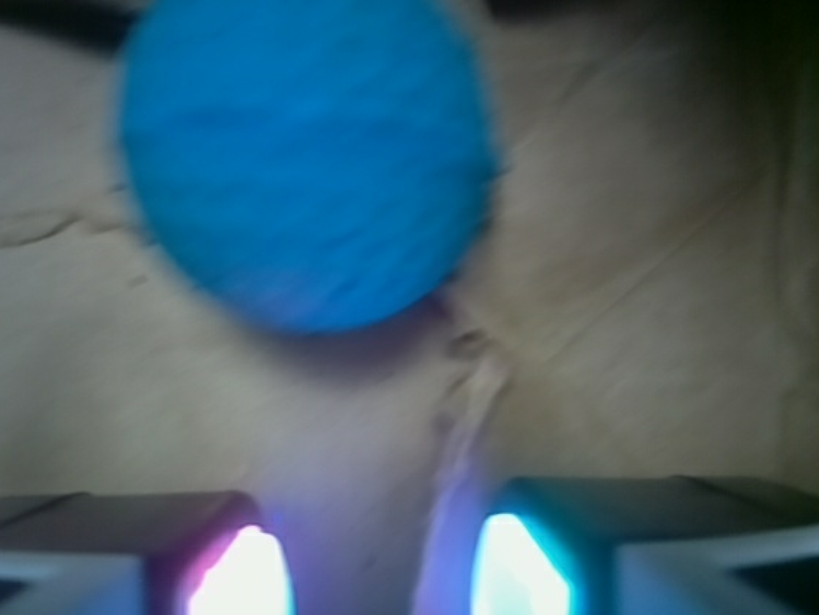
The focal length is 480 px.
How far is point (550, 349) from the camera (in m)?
0.07
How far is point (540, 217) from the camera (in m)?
0.07
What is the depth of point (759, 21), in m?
0.07
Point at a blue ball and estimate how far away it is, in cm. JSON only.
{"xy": [306, 150], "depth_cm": 3.6}
